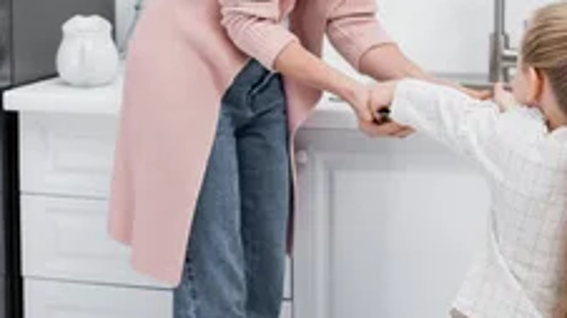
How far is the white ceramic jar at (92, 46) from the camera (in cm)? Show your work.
Opposite edges: (89, 15), (89, 87)
True span ≈ 13.2 cm
Span in pixels = 87 - 15 = 72 px
Focal length ≈ 1970 px
Depth = focal length × true span / span in pixels = 1970 × 13.2 / 72 = 361.2 cm
